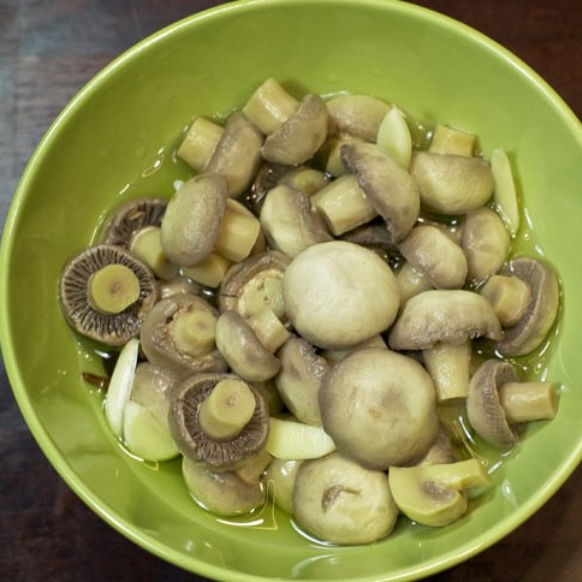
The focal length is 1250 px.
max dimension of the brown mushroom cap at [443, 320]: 34 mm
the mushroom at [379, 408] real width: 39 mm
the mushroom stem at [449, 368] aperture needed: 14 mm
